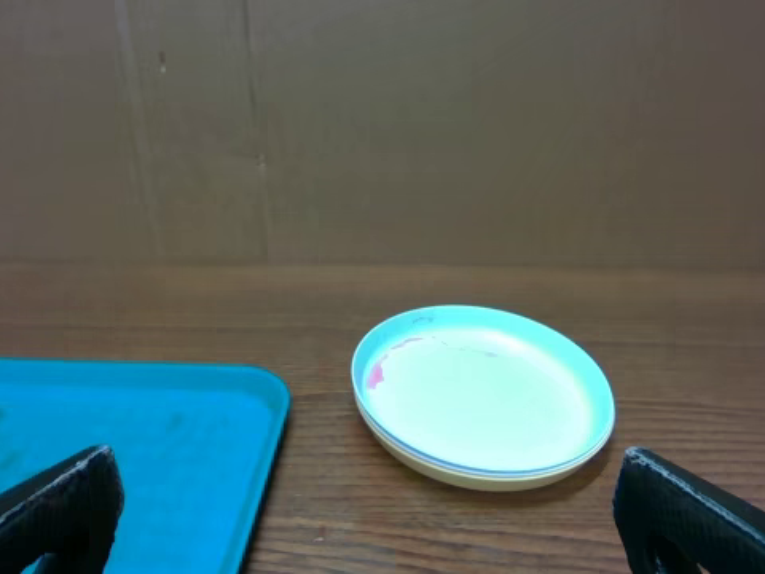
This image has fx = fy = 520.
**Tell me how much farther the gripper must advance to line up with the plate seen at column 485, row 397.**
25 cm

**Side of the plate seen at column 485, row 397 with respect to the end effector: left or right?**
right

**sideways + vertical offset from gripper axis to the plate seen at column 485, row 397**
right: 9 cm, then down: 17 cm

